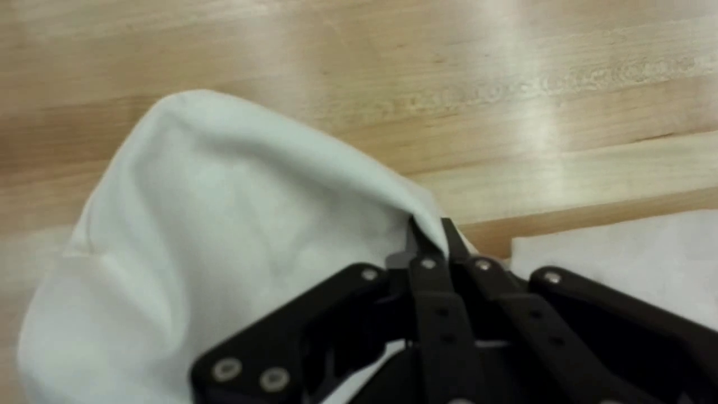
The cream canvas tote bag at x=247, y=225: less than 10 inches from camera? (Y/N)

Y

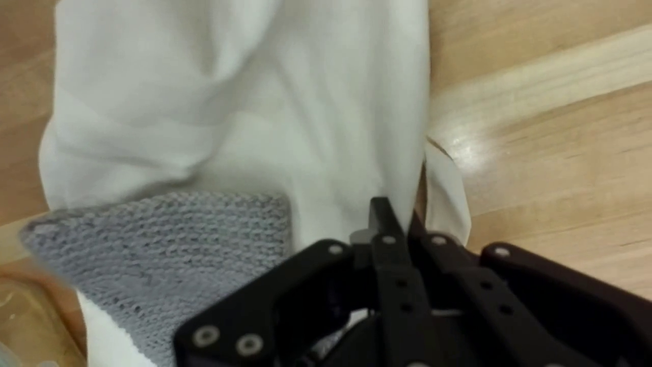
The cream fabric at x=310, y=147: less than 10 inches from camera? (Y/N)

Y

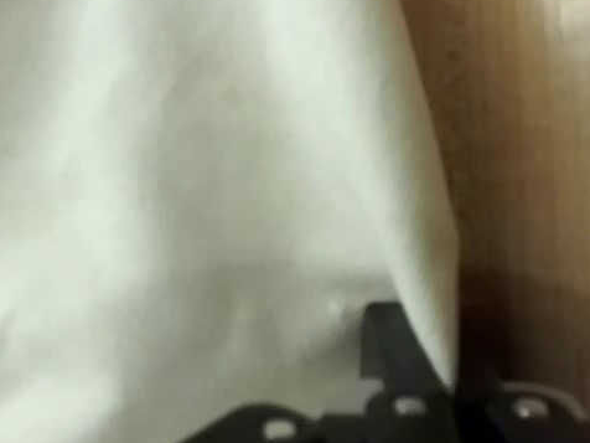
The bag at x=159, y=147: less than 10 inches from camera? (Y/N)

Y

